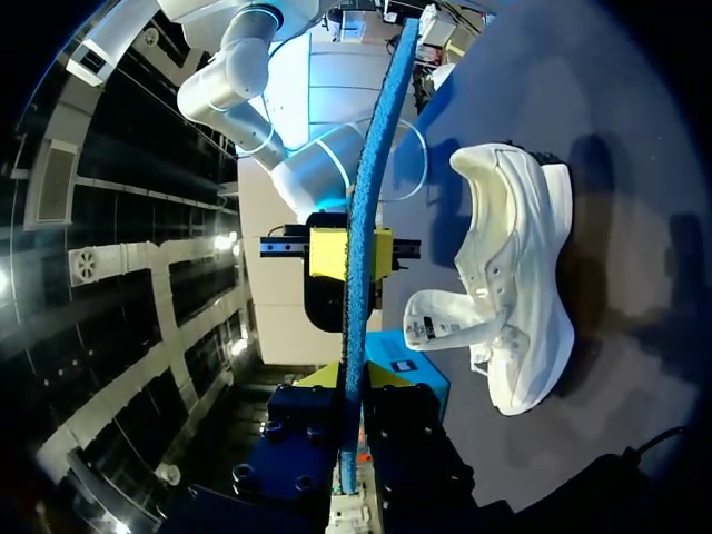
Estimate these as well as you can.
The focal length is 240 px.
Operator: Tell me how far into the scene the surface at (181, 426) sits, measured from the camera.
A) 6.3 ft
B) 11.4 ft
Robot: B
Operator: Is the surface at (350, 147) or the surface at (493, 319) the nearer one?
A) the surface at (493, 319)
B) the surface at (350, 147)
Robot: A
Operator: the depth at the surface at (227, 320)?
A) 9.1 ft
B) 4.1 ft
C) 44.0 ft
D) 20.0 ft
Robot: D
Operator: Can you tell how far the surface at (517, 203) is from the camera?
A) 1.1 ft
B) 0.5 ft
Robot: B
Operator: Identify whichever of the surface at (188, 338) and the surface at (207, 308) lies farther from the camera.
A) the surface at (207, 308)
B) the surface at (188, 338)
Robot: A
Operator: Estimate, in the real 3D scene, the distance from the surface at (181, 426) to the surface at (227, 320).
A) 19.0 ft
B) 11.3 ft
Robot: B
